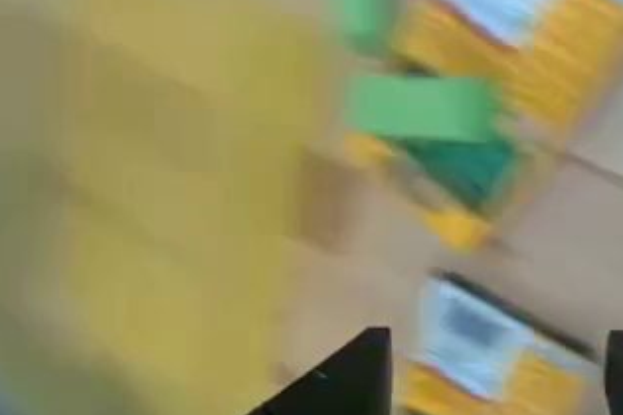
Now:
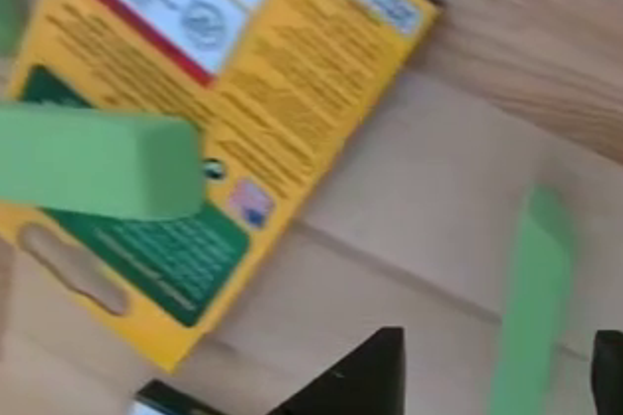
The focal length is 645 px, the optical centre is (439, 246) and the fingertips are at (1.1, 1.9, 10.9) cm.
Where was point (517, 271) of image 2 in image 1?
out of view
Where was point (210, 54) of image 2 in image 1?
[516, 39]
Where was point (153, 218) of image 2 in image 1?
[473, 142]
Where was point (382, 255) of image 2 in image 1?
[618, 171]
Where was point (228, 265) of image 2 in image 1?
[518, 177]
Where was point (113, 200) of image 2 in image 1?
[452, 129]
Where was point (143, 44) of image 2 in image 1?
[473, 36]
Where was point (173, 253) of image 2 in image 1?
[481, 170]
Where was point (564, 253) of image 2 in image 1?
out of view
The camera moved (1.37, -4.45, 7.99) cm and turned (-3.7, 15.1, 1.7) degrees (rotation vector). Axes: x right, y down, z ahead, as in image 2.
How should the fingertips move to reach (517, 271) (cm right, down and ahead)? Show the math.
In image 1: out of view, so can't triangulate
Depth ≈ 14.0 cm
Right of the camera = (x - centre x) · depth / focal length = (517 - 439) · 14.0 / 645 = 1.7 cm
Down from the camera = (y - centre y) · depth / focal length = (271 - 246) · 14.0 / 645 = 0.5 cm
Offset = (right, down, depth) - fingertips = (1.7, 0.5, 14.0) - (1.1, 1.9, 10.9) = (0.6, -1.4, 3.1) cm
If I closed now, would that point be between the fingertips? no
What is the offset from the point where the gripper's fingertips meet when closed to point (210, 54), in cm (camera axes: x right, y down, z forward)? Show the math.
In image 1: (516, 39)
Lens distortion: small
Corrected for the turn = (516, 39) rotated by (3.7, -15.1, -1.7) degrees = (338, -9)
Shift in x = 338 - 210 = 128 px
Pixels from centre = 338 - 439 = -101 px
Depth = (focal length · move right - pixels from centre · move ahead) / shift = (645 · 1.37 - (-101) · 7.99) / 128 = (883.65 - (-806.99)) / 128 = 1690.64 / 128 = 13.2 cm
Right of the camera = (x - centre x) · depth / focal length = (210 - 439) · 13.2 / 645 = -4.7 cm
Down from the camera = (y - centre y) · depth / focal length = (54 - 246) · 13.2 / 645 = -3.9 cm
Offset = (right, down, depth) - fingertips = (-4.7, -3.9, 13.2) - (1.1, 1.9, 10.9) = (-5.8, -5.8, 2.3) cm
If I closed now, would that point be between the fingertips? no
